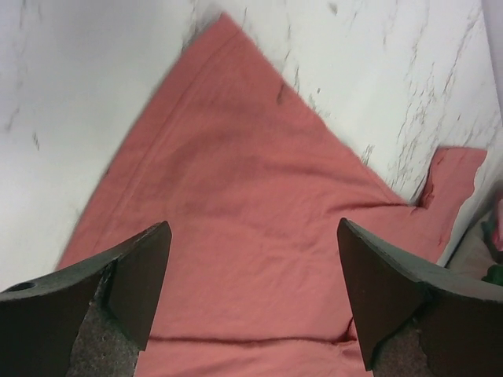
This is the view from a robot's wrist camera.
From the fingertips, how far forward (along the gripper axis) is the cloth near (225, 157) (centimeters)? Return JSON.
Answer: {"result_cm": 8.3}
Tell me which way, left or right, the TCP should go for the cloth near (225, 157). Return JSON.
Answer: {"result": "left"}
